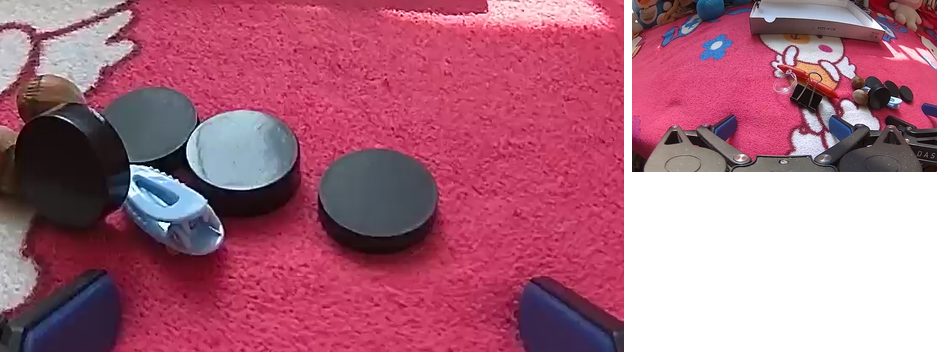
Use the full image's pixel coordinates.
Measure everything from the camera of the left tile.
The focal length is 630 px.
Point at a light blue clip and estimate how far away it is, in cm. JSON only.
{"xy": [175, 216], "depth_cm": 15.1}
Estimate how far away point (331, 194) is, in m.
0.172
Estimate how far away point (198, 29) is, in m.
0.236
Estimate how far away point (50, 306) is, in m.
0.103
